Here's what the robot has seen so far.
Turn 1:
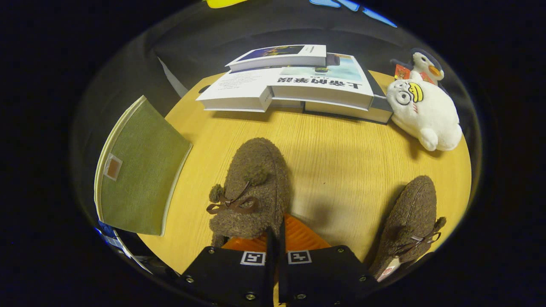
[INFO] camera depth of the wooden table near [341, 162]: 19.0 cm
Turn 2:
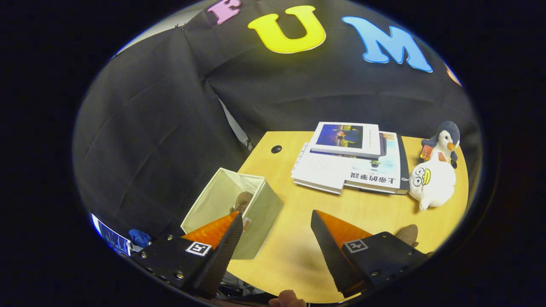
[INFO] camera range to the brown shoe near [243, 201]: 46.8 cm
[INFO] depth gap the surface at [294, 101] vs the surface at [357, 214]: 33.7 cm
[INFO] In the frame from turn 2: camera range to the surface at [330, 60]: 40.5 cm
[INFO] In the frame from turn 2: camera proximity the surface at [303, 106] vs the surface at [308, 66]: The surface at [308, 66]
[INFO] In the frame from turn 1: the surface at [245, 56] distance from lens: 29.3 cm
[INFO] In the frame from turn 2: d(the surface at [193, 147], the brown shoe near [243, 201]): 61.5 cm
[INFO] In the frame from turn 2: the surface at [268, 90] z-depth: 67.4 cm
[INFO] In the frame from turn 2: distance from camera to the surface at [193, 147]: 83.7 cm
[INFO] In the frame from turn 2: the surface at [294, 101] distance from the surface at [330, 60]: 30.6 cm
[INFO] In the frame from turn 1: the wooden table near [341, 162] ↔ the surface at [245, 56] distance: 38.6 cm
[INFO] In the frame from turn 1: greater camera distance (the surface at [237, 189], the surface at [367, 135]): The surface at [367, 135]
